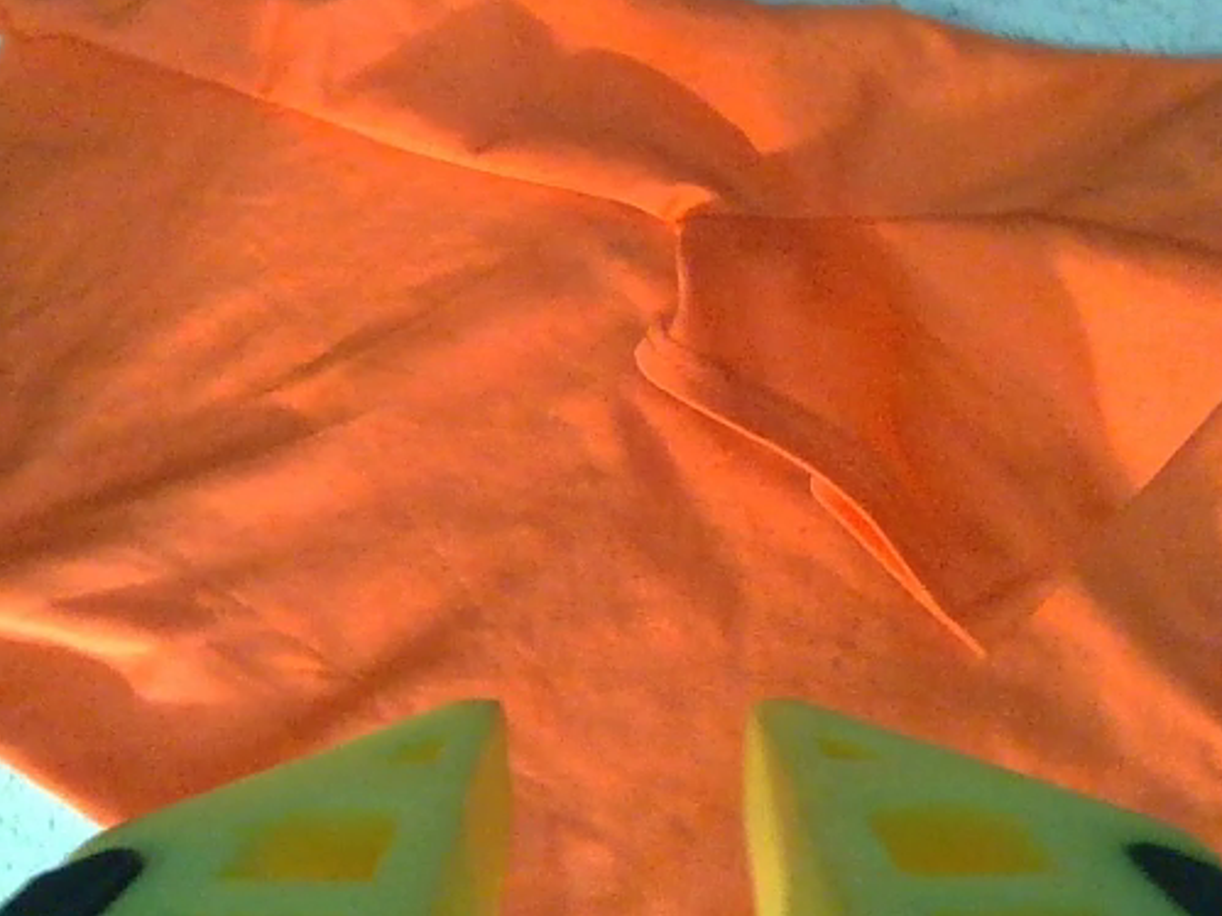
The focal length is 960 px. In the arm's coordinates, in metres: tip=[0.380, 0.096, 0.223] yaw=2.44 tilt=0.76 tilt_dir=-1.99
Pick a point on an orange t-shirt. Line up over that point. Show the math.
Orange t-shirt: at (397, 326)
Where the gripper would land: (805, 682)
Error right in the picture ~ -0.141 m
Error up in the picture ~ 0.126 m
Picture right, in the arm's axes = (cos(yaw), sin(yaw)) = (cos(2.44), sin(2.44)) = (-0.764, 0.645)
Picture up, in the arm's axes = (-sin(yaw), cos(yaw)) = (-0.645, -0.764)
Move = error right * picture right + error up * picture up = -0.141 * (-0.764, 0.645) + 0.126 * (-0.645, -0.764) = (0.026, -0.187) m
Goal = tip + move = (0.380, 0.096) + (0.026, -0.187) = (0.406, -0.091) m
Length of the move = sqrt(0.026**2 + (-0.187)**2) = 0.189 m
Lined up before the move (within 0.02 m)? 0.189 >= 0.02, so no
